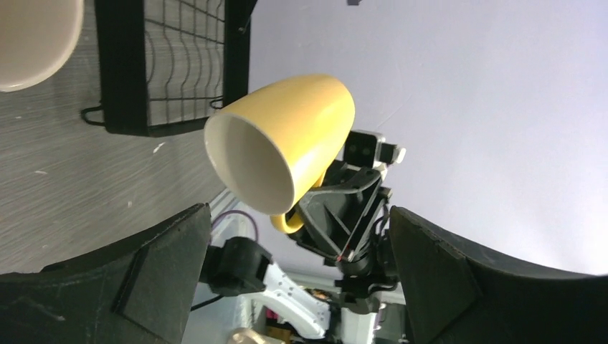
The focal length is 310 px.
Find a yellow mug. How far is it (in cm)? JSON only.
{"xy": [275, 135], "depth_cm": 18.4}
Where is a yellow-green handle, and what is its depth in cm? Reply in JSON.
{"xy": [287, 226], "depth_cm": 24.9}
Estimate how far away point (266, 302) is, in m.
0.509
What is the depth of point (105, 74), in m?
0.290
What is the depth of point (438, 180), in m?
0.696
